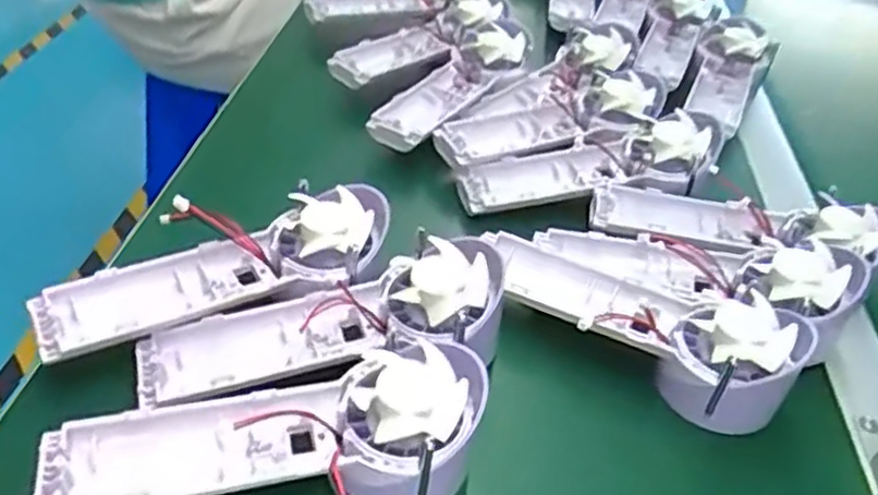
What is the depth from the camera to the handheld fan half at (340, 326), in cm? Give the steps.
Edges: (136, 346), (502, 300)
Actual size across the view ~ 17.8 cm
Size in the image = sqrt((502 - 136)**2 + (346 - 300)**2) = 369 px
Focal length ~ 760 px
Depth = focal length * actual size / size in the image = 760 * 17.8 / 369 = 36.7 cm
